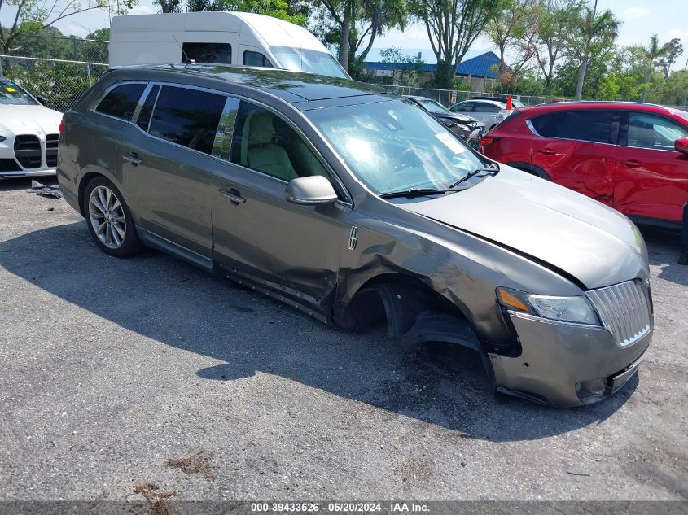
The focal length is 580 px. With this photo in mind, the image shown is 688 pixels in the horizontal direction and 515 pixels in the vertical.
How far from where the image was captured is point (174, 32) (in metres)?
11.8

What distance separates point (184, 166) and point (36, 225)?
2.97m

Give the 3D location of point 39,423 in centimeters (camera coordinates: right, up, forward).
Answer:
(-163, -89, 313)

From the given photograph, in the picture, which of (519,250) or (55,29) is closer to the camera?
(519,250)

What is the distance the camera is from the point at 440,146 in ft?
15.3

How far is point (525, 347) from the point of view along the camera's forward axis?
3189 millimetres

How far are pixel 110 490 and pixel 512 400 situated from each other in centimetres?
225

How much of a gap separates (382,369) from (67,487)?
1937 millimetres

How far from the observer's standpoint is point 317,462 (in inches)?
115

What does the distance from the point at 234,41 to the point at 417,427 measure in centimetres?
961

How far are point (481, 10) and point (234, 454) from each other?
134 feet

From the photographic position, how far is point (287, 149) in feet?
13.7

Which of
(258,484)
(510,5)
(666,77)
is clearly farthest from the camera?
(666,77)

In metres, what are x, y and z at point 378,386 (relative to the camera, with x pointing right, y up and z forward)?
(0.21, -0.80, 3.64)

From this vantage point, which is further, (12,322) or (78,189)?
(78,189)

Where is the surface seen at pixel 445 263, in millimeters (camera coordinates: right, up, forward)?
(592, -33, 3387)

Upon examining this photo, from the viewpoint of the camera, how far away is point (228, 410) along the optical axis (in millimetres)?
3312

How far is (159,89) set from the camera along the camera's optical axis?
5086 mm

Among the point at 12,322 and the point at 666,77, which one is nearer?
the point at 12,322

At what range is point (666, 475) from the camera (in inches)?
115

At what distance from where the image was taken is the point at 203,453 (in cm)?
295

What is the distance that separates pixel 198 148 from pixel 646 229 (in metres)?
6.34

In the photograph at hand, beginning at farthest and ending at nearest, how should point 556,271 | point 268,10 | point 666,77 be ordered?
point 666,77 > point 268,10 > point 556,271
